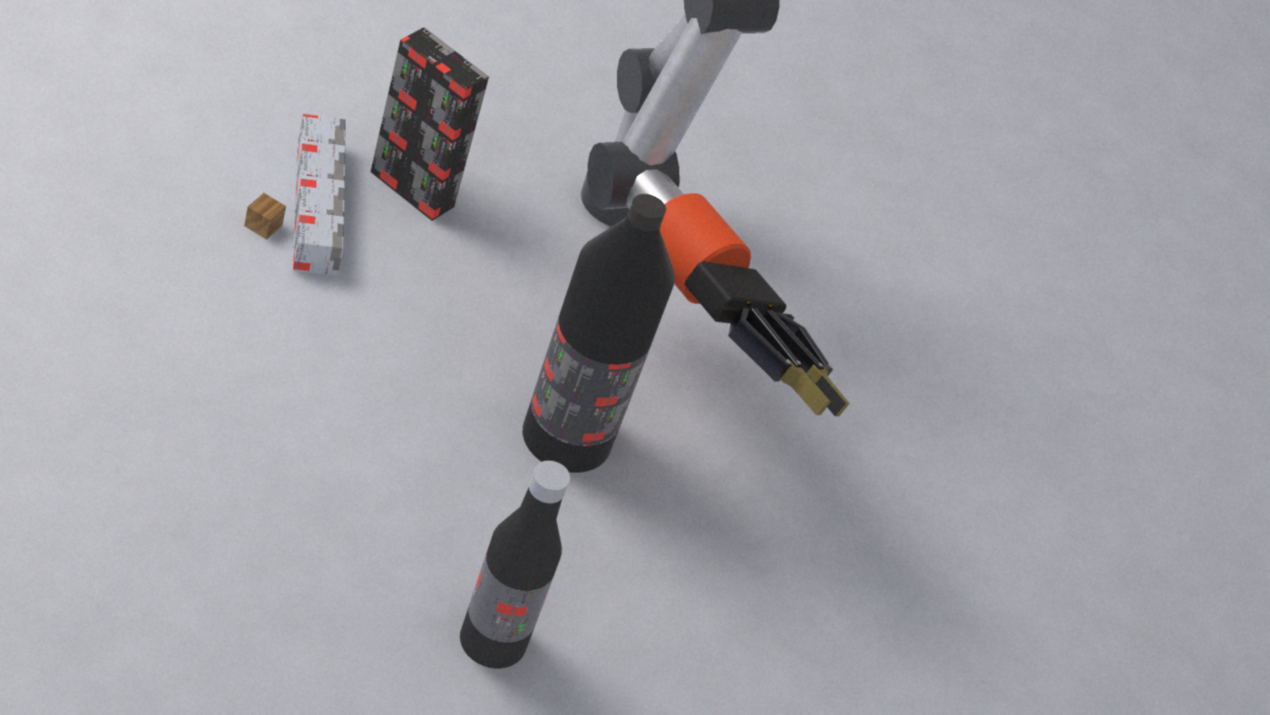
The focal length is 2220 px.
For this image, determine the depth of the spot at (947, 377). Maybe 231 cm.
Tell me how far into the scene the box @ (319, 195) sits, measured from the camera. Approximately 220 cm.
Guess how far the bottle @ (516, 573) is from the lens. It's roughly 183 cm from the lens.
